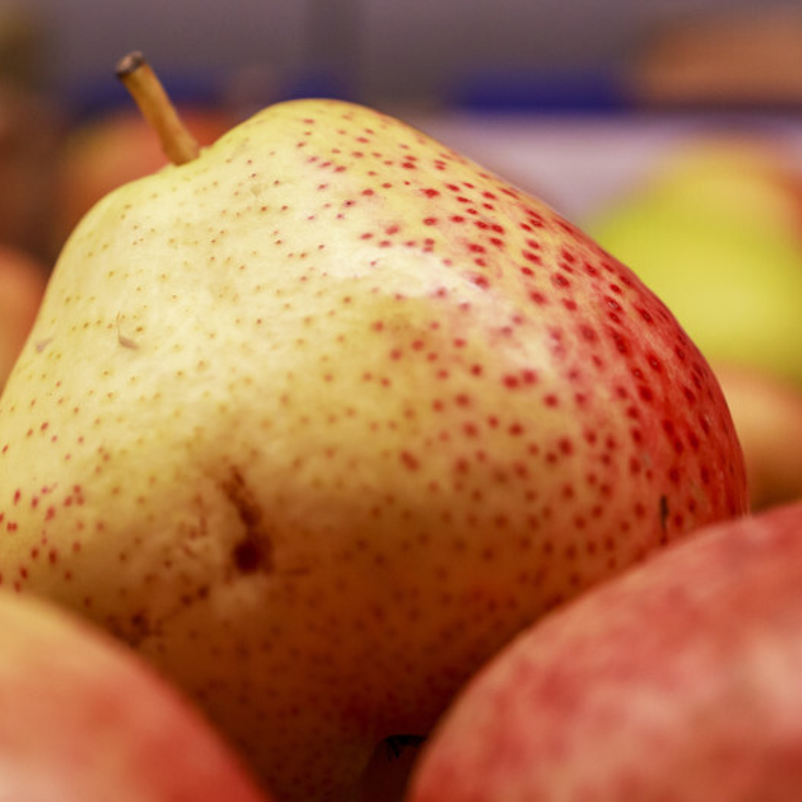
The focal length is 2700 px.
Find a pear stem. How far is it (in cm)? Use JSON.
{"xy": [156, 108], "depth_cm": 27.9}
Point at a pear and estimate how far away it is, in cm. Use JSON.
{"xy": [339, 441], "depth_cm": 24.0}
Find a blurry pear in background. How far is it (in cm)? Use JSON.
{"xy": [749, 295], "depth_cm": 60.2}
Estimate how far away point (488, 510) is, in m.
0.238
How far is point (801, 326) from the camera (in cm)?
60.3
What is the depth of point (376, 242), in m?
0.251
